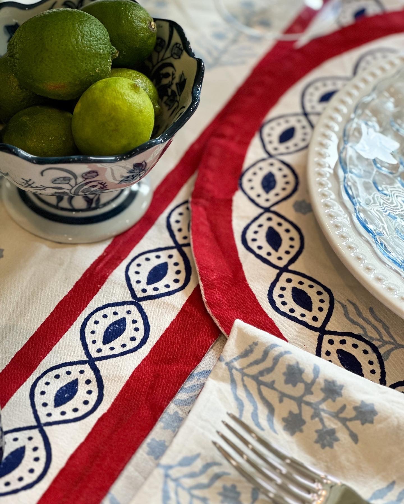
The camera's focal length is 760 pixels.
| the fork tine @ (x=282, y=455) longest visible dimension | 61 millimetres |
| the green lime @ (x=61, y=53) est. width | 49 millimetres |
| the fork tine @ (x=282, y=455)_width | 3 millimetres |
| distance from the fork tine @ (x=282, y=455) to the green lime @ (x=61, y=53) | 235 millimetres |
